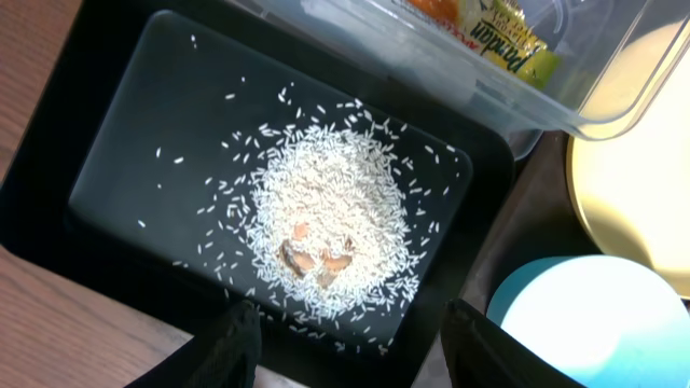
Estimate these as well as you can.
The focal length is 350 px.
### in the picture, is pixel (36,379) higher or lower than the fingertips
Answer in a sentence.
In the picture, pixel (36,379) appears lower than the fingertips.

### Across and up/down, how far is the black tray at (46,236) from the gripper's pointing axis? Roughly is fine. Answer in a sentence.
The gripper should go 8 inches to the left and 2 inches down.

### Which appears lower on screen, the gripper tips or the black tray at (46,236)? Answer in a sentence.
The gripper tips are lower in the picture.

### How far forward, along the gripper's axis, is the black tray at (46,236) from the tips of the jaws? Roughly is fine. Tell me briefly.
Estimated 5 inches.

